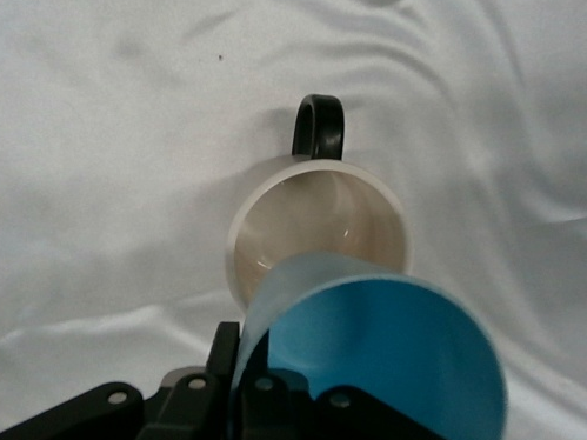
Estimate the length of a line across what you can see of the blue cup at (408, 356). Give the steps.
True span ≈ 8.3 cm
Opposite edges: (248, 310), (503, 384)
Span in pixels = √((503 - 248)² + (384 - 310)²) = 266 px
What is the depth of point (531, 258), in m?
0.331
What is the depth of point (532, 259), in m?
0.331
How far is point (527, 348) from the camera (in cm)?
34.3
